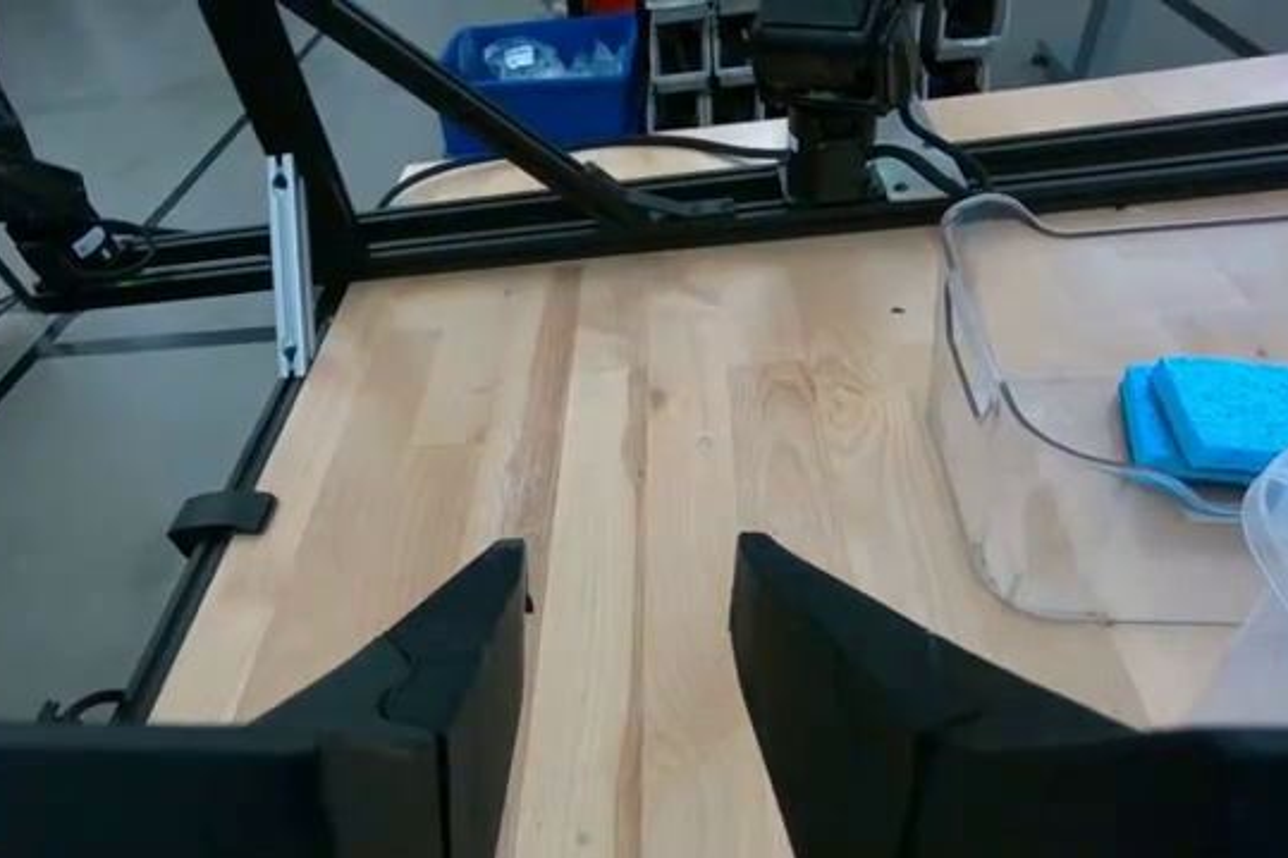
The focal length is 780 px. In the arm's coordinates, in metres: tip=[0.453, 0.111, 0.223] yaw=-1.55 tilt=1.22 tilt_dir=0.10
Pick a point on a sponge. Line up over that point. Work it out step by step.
Sponge: pixel (1236, 402)
Where the gripper would land: below the image
Gap right in the image ≈ 0.259 m
Gap up in the image ≈ 0.192 m
Image right, in the arm's axes = (cos(yaw), sin(yaw)) = (cos(-1.55), sin(-1.55)) = (0.021, -1.000)
Image up, in the arm's axes = (-sin(yaw), cos(yaw)) = (1.000, 0.021)
Move = gap right × image right + gap up × image up = 0.259 × (0.021, -1.000) + 0.192 × (1.000, 0.021) = (0.197, -0.255) m
New position = tip + move = (0.453, 0.111) + (0.197, -0.255) = (0.650, -0.144) m
Distance to move = √(0.197² + (-0.255)²) = 0.322 m
Already lined up (within 0.02 m)? 0.322 ≥ 0.02, so no
